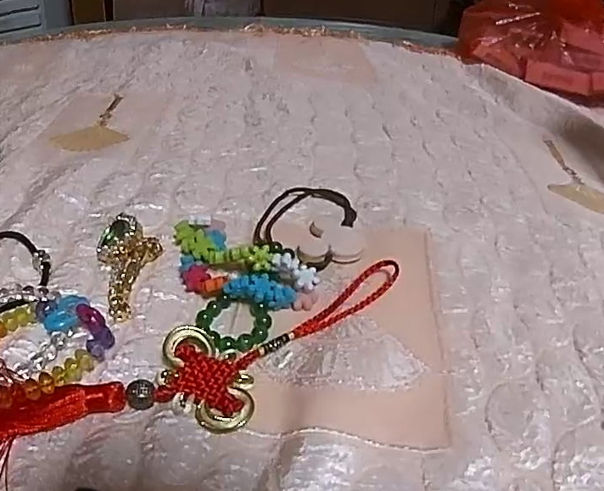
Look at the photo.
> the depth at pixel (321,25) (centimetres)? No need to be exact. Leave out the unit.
65
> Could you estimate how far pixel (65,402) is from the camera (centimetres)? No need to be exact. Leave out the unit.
18
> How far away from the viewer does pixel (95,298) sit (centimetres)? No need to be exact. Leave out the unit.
24
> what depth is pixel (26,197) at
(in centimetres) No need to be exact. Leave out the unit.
31
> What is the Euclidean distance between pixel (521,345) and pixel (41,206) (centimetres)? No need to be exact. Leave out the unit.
29
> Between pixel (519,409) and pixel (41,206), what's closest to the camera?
pixel (519,409)
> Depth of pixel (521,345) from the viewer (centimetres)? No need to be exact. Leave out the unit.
22
